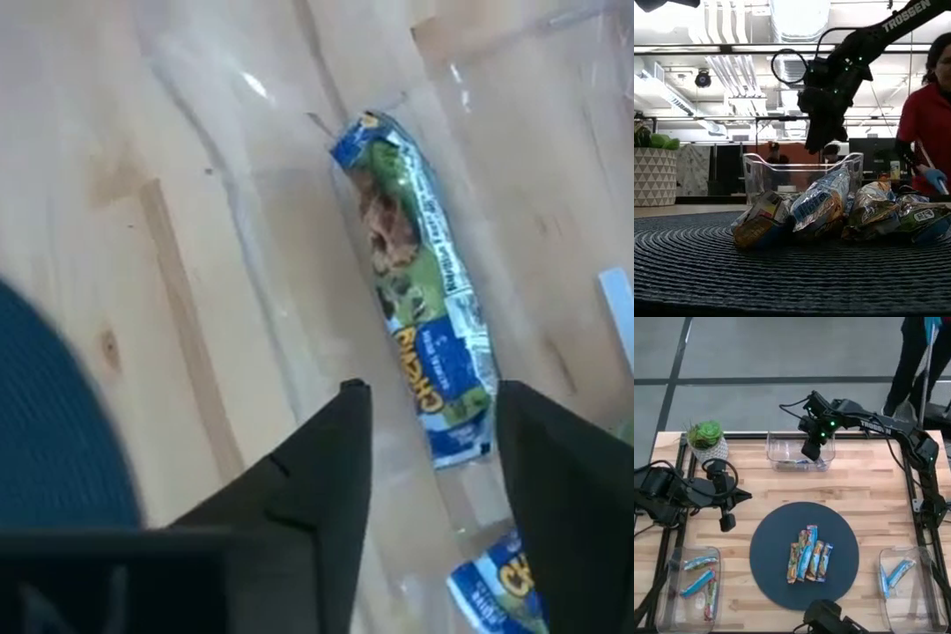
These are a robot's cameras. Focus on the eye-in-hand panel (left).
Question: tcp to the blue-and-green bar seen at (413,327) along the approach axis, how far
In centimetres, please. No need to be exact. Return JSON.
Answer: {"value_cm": 9}

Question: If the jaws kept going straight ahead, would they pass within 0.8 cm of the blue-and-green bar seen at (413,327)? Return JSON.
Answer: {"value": false}

